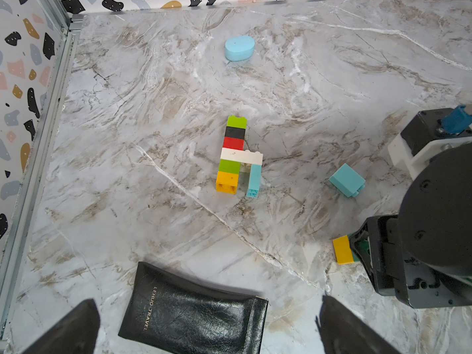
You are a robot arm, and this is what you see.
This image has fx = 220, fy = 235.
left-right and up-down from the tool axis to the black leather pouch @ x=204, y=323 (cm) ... left by 1, down by 18
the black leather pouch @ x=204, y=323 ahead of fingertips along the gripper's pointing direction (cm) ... 11
